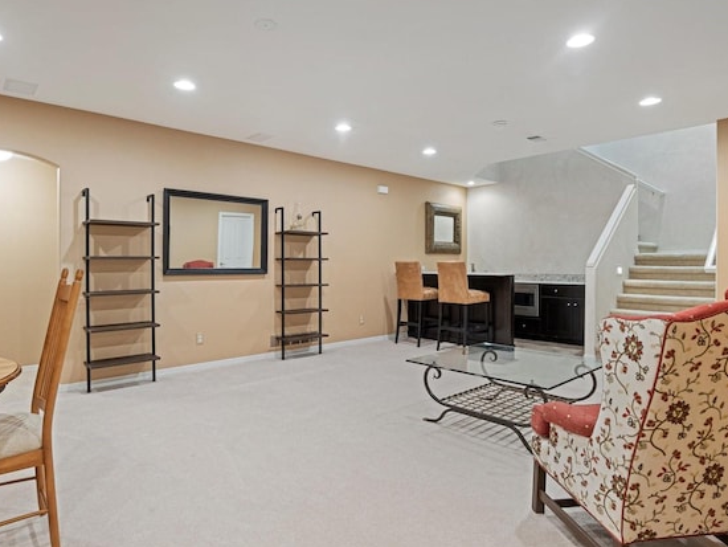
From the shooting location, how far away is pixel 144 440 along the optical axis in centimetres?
293

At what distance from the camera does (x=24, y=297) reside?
190 inches

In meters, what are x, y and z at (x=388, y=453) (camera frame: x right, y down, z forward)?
(0.14, 1.07, 2.78)

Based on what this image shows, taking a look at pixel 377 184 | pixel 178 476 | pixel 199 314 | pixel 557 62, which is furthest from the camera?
pixel 377 184

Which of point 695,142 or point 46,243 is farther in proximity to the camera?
point 695,142

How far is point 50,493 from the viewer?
1766 millimetres

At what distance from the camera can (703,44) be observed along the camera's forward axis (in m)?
2.93

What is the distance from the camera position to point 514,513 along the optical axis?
2159 millimetres

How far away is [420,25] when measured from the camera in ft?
8.76

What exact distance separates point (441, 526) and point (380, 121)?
11.7 feet

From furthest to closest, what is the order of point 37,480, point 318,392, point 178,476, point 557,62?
point 318,392, point 557,62, point 178,476, point 37,480

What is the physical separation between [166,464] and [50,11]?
8.47 feet

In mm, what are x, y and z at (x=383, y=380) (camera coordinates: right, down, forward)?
(180, 1036, 4493)

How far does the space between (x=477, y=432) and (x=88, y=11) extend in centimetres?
345

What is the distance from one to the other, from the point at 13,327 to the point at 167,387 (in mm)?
2071

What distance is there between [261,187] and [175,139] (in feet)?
3.54

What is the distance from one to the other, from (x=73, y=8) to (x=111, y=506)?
2.56m

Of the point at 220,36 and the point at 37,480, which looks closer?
the point at 37,480

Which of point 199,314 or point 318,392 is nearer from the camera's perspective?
point 318,392

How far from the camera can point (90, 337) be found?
4.12 m

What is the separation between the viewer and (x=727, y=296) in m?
2.58

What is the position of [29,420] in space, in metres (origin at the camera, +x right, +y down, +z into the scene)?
(-1.41, 0.62, 1.89)

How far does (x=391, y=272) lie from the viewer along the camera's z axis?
7.00m
